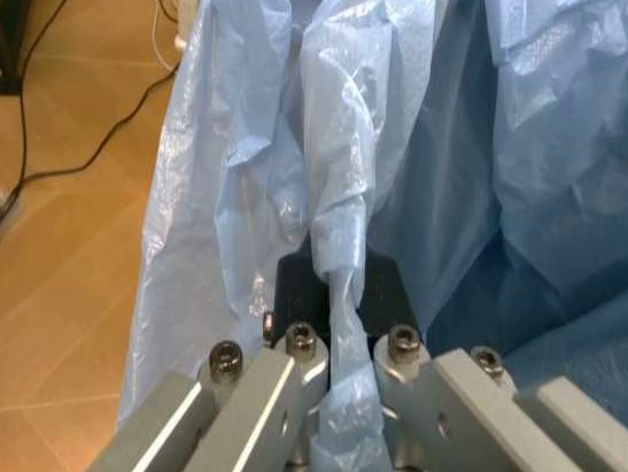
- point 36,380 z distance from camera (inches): 27.3
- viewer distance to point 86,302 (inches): 30.8
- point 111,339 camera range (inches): 30.0
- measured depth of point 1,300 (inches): 29.2
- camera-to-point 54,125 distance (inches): 37.7
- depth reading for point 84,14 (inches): 46.1
